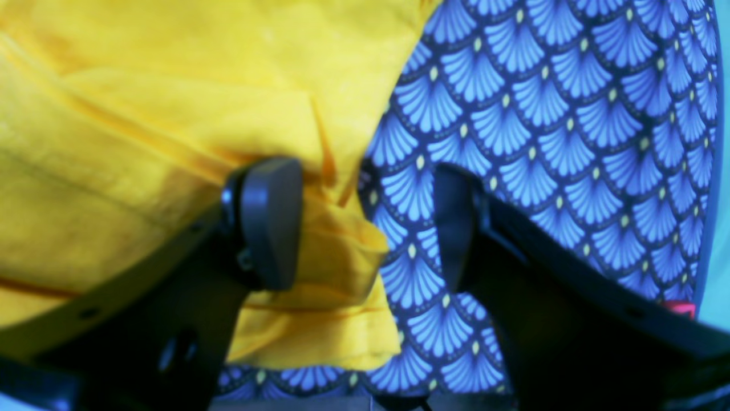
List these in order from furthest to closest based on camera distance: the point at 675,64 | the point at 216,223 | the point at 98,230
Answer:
1. the point at 675,64
2. the point at 98,230
3. the point at 216,223

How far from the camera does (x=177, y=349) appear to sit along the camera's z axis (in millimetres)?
66

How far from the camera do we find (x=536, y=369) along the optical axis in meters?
0.069

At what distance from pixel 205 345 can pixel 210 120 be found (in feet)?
0.236

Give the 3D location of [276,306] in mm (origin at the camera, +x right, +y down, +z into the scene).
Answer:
(-33, 37, 115)

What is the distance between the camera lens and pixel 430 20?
0.139m

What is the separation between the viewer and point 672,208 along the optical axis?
6.90 inches

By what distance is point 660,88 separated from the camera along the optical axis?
0.542ft

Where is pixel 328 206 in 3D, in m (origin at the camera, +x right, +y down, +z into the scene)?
(-0.014, 0.000, 0.118)

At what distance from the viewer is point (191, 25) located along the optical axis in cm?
10.1

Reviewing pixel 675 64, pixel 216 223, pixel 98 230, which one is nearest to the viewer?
pixel 216 223

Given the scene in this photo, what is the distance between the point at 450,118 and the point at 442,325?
0.097 metres

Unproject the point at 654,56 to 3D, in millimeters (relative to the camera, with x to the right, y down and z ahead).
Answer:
(152, -79, 162)

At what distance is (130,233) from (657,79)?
256 mm

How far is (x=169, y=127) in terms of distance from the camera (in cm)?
10.5

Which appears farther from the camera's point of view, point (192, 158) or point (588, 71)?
point (588, 71)

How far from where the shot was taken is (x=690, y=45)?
0.169m

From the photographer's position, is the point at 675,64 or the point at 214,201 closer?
the point at 214,201

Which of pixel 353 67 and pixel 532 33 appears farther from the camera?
pixel 532 33

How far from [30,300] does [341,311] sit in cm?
10.4

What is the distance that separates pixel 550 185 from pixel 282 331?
143mm

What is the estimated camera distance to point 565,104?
0.512ft

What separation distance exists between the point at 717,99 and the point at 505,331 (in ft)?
0.731
